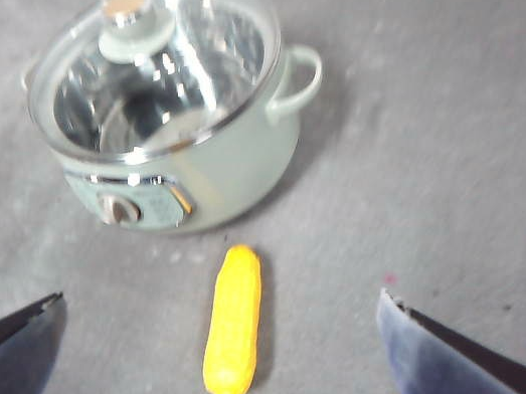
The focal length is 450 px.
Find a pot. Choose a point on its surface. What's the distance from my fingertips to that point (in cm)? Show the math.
Where the fingertips would meet: at (231, 305), depth ≈ 13.4 cm
Pot: at (162, 103), depth ≈ 51.2 cm
Forward = object depth - fingertip depth = 51.2 - 13.4 = 37.8 cm
Right of the fingertips ≈ -7.9 cm
Down from the fingertips ≈ -15.6 cm
Distance = √(forward² + right² + down²) = √(37.8² + (-7.9)² + (-15.6)²) = 41.6 cm
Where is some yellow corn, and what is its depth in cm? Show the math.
Pixel: (229, 355)
Edges: (212, 320), (256, 326)
Span in pixels = √((256 - 212)² + (326 - 320)²) = 44 px
Actual span ≈ 3.8 cm
Distance = focal length · actual span / span in pixels = 450 · 3.8 / 44 = 38.9 cm
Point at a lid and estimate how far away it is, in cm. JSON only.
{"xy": [122, 55], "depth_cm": 38.6}
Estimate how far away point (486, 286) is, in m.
0.370
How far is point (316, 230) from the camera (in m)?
0.434
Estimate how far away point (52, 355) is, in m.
0.099
